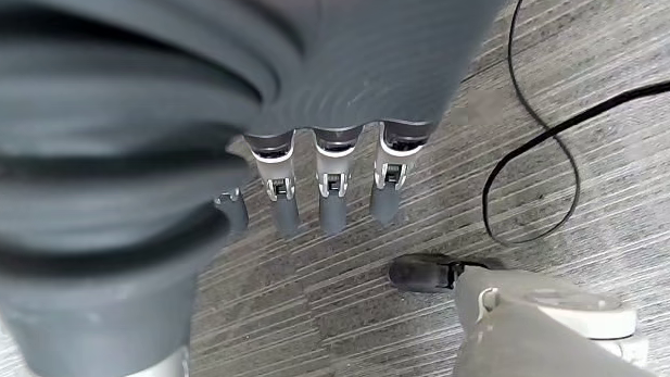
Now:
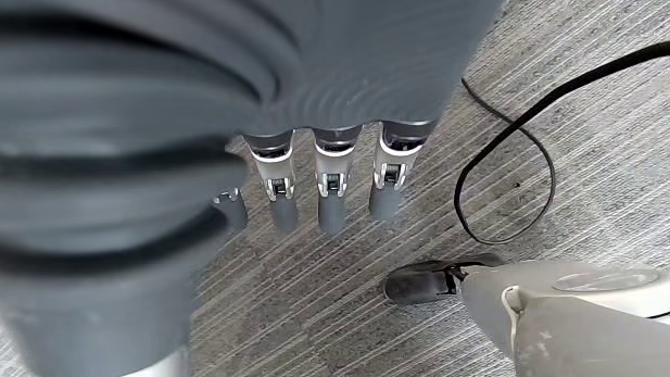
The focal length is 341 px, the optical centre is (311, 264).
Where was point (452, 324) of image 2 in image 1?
[444, 318]
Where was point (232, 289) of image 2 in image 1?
[245, 242]
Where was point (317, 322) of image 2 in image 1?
[319, 289]
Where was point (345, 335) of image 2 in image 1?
[342, 307]
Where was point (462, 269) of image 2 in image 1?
[465, 268]
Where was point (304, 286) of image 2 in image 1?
[314, 253]
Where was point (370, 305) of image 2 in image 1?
[372, 284]
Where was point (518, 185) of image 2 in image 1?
[541, 197]
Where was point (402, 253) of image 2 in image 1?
[412, 241]
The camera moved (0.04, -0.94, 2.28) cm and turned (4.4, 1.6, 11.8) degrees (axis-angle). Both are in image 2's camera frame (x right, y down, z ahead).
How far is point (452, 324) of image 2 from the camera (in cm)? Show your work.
Same point in image 1: (444, 318)
Lens distortion: small
Without the rotation = (444, 318) rotated by (-4.4, -1.6, -11.8) degrees = (446, 317)
Disparity in y = 317 − 324 = -7 px, too small to triangulate
Estimated depth ≈ 56.5 cm
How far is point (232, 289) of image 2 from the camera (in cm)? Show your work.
Same point in image 1: (245, 242)
Lens distortion: small
Without the rotation = (245, 242) rotated by (-4.4, -1.6, -11.8) degrees = (235, 283)
Disparity in y = 283 − 289 = -6 px, too small to triangulate
Estimated depth ≈ 63.7 cm
